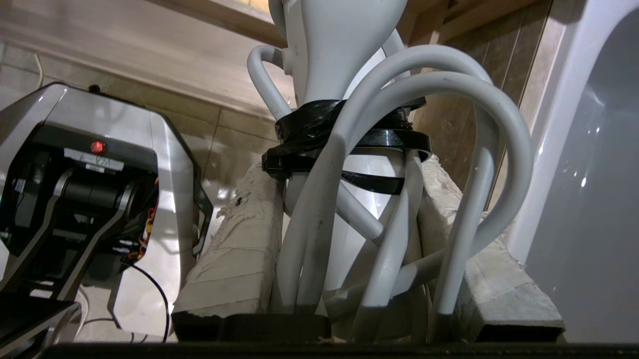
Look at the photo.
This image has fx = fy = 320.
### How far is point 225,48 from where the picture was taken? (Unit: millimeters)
776

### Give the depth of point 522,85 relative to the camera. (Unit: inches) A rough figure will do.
26

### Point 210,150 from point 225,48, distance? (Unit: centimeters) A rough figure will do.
37

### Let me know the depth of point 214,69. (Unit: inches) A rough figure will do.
31

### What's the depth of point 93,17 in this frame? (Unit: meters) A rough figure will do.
0.69

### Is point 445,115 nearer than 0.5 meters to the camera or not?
No

